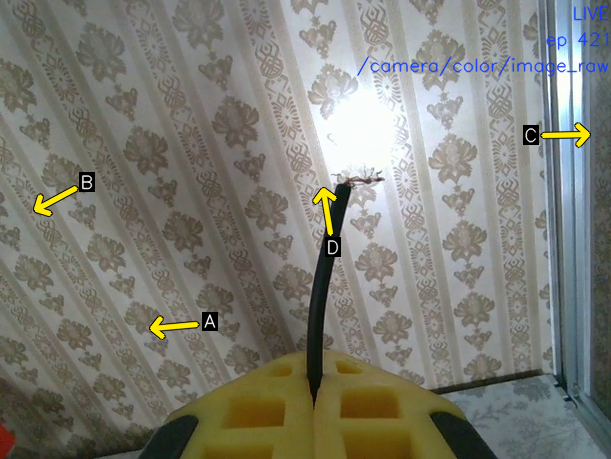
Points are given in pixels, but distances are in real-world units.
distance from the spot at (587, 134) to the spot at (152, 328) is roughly 73.3 centimetres
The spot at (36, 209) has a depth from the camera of 58.2 centimetres.
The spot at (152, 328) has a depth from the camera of 66.9 centimetres.
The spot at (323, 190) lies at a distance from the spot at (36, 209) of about 45.3 centimetres.
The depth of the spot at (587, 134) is 47.2 centimetres.
